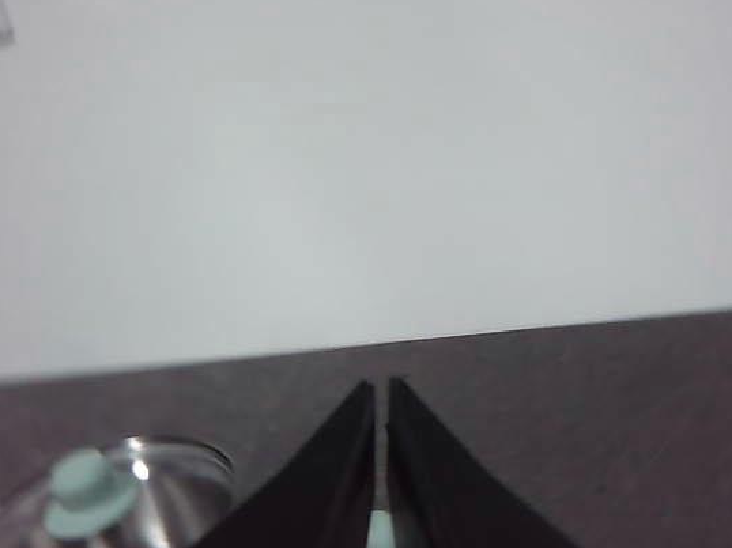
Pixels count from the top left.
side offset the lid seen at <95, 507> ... Left 15.1 centimeters.
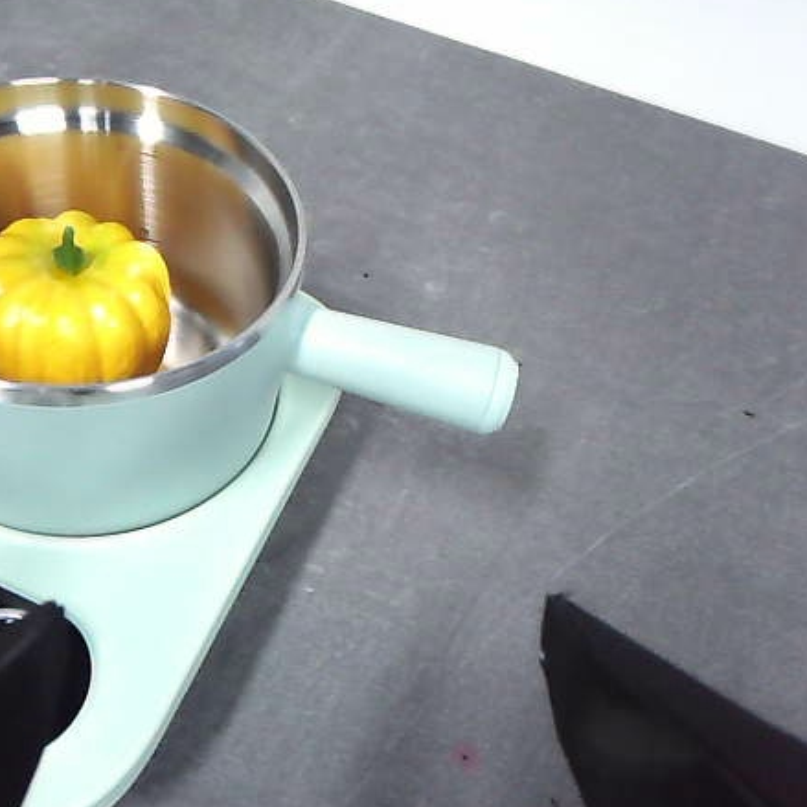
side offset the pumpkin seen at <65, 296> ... Left 8.6 centimeters.
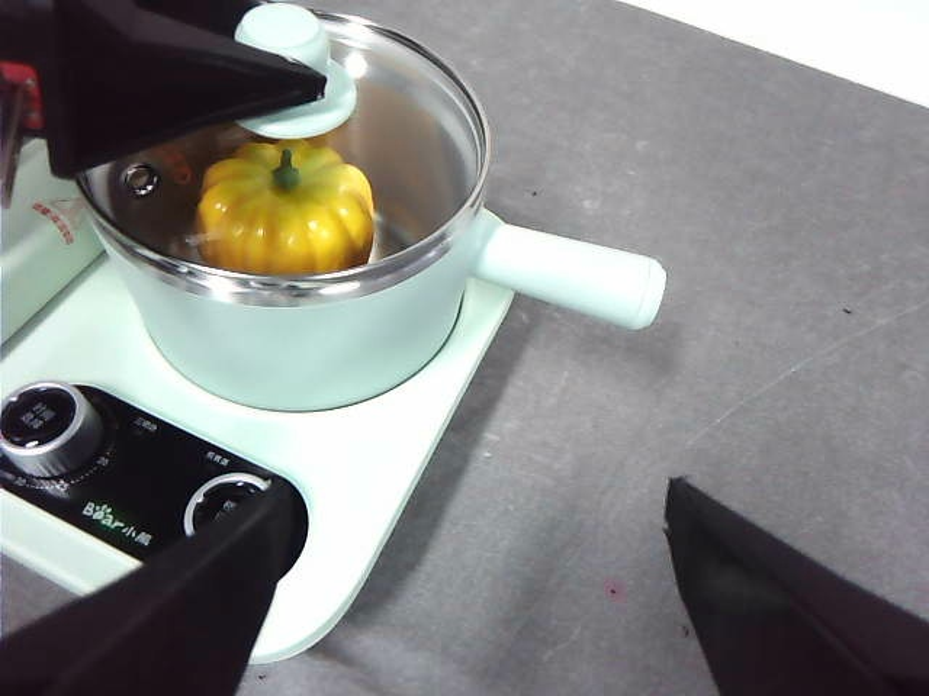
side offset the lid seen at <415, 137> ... Left 2.8 centimeters.
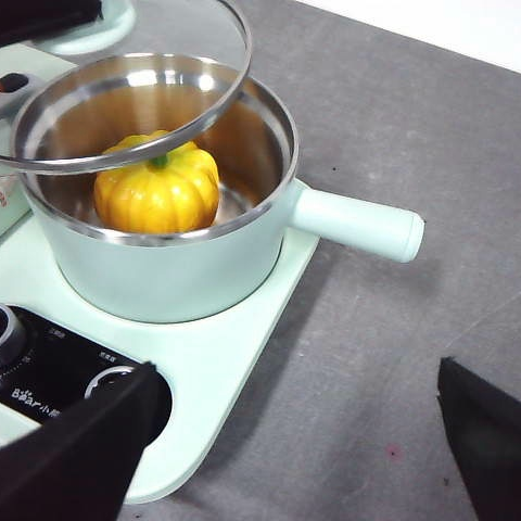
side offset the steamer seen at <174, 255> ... Left 6.3 centimeters.
